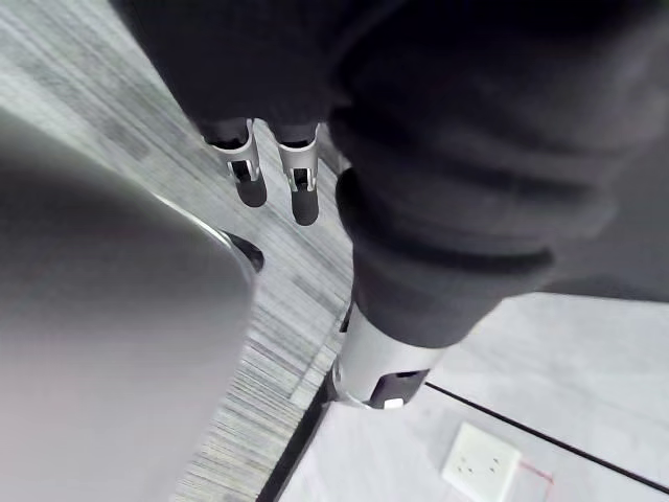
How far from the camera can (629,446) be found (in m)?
0.33

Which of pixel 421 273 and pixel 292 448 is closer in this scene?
pixel 421 273

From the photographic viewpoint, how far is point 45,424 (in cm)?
8.9

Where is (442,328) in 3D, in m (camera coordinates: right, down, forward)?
(0.027, 0.018, 0.086)

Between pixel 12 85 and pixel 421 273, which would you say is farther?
pixel 12 85

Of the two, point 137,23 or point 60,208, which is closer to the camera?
point 137,23

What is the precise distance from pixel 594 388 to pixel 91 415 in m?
0.48

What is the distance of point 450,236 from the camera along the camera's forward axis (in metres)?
0.06

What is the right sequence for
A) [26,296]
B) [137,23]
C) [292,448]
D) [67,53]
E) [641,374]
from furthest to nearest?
[292,448]
[67,53]
[641,374]
[26,296]
[137,23]

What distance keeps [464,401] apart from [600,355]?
186 millimetres

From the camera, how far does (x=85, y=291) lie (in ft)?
0.33

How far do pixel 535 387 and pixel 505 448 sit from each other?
0.09 m

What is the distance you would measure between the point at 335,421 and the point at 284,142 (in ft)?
1.97

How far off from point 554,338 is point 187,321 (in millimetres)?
483

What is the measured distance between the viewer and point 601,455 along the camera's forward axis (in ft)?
1.11

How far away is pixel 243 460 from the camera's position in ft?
2.18

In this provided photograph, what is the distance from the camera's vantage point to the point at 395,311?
84 millimetres

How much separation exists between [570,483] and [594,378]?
0.12 metres

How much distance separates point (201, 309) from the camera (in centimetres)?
14.4

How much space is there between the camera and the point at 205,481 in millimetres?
625

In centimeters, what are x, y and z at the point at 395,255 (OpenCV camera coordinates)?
(1.2, -0.1, 6.9)

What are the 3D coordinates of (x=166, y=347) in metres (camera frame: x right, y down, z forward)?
(-0.068, 0.033, 0.121)

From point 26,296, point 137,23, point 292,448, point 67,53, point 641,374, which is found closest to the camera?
point 137,23
